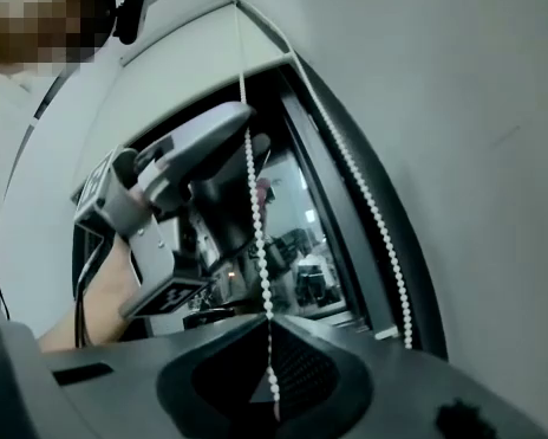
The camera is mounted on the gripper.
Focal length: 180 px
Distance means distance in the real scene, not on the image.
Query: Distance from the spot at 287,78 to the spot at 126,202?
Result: 0.420 m
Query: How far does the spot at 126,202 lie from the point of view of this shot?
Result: 0.104 m
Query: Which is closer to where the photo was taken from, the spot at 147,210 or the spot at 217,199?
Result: The spot at 147,210
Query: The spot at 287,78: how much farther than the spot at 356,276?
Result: 0.122 m
